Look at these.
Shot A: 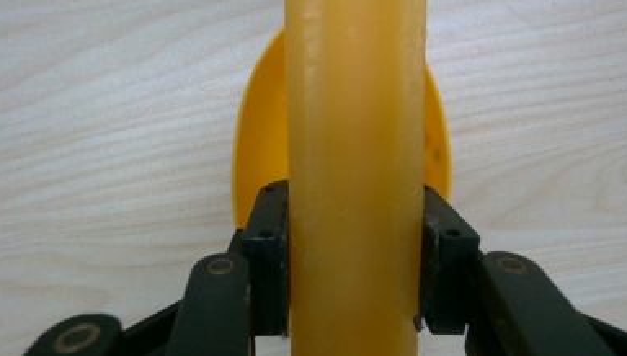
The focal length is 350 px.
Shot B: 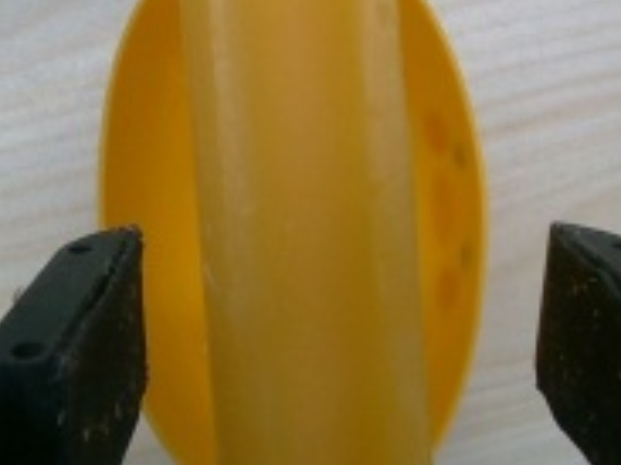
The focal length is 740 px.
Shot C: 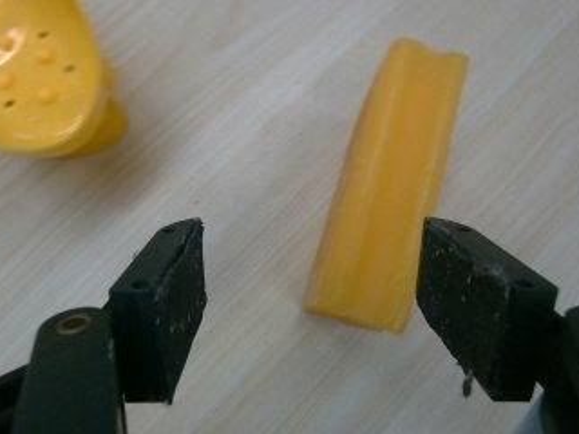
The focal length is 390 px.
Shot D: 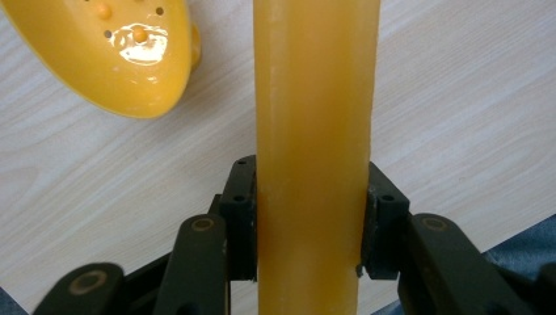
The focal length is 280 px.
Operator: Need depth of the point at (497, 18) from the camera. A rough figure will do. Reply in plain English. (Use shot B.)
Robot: 8 in or so.
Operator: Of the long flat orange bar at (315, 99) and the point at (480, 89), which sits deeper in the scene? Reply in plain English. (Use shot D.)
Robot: Looks like the point at (480, 89).
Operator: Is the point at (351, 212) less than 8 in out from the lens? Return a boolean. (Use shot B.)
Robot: True
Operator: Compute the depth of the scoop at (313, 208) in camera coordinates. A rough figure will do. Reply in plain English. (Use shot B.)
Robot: Roughly 4 in from the viewpoint.
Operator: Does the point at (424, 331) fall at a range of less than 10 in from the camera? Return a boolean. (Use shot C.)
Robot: True
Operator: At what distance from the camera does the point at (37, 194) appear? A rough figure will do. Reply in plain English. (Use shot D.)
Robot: 8 in from the camera.
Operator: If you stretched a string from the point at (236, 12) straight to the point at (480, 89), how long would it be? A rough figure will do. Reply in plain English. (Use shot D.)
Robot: That's roughly 7 in.
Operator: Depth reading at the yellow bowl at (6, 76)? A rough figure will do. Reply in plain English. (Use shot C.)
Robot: It's 7 in away.
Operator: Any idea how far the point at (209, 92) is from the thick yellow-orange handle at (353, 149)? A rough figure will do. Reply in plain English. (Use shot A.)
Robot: Approximately 5 in.
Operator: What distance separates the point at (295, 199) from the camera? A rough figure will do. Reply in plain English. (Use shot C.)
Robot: 8 in.
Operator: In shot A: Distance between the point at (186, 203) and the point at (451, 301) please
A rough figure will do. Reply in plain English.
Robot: Close to 5 in.
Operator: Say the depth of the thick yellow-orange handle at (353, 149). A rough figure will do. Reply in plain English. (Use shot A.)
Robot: Maybe 3 in.
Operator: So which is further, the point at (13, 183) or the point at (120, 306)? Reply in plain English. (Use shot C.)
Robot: The point at (13, 183), I'd say.
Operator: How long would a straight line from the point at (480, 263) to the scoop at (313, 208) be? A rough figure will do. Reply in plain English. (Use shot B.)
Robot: That's roughly 2 in.
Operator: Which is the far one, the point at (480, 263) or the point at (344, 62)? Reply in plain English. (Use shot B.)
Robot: My answer is the point at (480, 263).
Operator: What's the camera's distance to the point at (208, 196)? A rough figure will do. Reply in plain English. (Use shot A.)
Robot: Around 7 in.
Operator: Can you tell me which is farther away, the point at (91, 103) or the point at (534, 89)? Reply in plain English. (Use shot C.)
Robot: Probably the point at (534, 89).
